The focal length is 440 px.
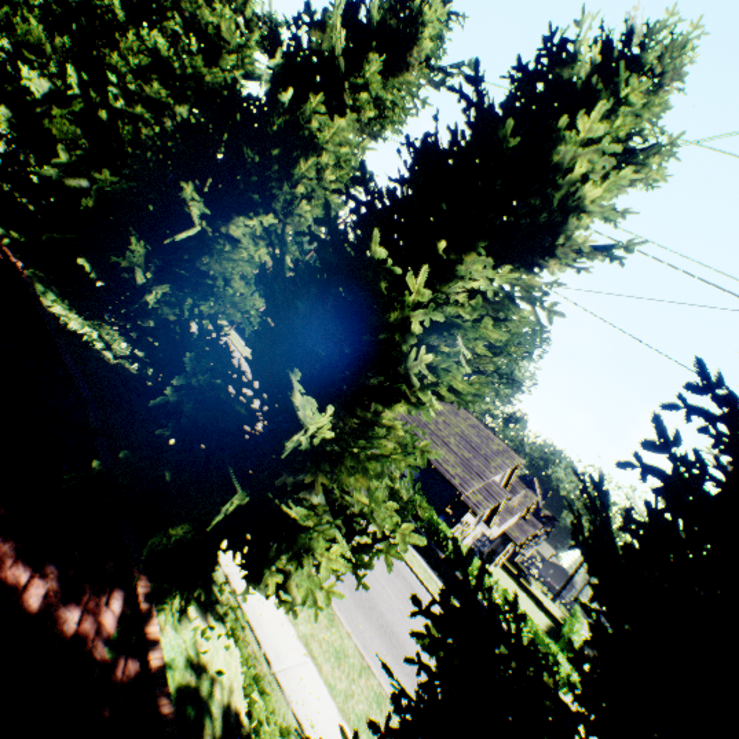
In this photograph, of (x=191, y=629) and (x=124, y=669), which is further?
(x=191, y=629)

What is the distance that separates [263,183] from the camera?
914cm

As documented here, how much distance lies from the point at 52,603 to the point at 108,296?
722 centimetres

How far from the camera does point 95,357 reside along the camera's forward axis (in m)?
7.16

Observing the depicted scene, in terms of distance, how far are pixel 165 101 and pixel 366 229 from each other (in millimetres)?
9964

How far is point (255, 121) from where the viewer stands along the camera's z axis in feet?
28.1

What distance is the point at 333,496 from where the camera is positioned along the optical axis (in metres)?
6.29

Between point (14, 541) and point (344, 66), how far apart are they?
9.34m

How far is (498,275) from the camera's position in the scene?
17.8ft

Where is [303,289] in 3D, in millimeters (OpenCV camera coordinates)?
(-910, -1125, 6142)

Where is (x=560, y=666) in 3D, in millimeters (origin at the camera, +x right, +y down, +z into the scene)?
(8154, 12556, 19026)

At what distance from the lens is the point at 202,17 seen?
50.0 feet

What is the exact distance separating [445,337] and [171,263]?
619 cm

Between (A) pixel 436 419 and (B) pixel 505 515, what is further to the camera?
(B) pixel 505 515

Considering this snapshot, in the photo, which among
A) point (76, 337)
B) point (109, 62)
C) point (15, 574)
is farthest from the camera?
point (109, 62)

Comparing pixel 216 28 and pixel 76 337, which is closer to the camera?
pixel 76 337

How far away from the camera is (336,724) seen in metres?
7.06

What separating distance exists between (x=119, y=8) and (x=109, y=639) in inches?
967

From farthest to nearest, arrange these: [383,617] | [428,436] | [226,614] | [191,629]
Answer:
[428,436] > [383,617] > [226,614] > [191,629]

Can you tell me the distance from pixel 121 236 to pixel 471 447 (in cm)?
2411

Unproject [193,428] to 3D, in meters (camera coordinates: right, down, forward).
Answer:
(-1.99, 0.66, 5.17)

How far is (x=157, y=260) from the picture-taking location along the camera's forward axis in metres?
8.78

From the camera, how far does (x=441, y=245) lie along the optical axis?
524 cm
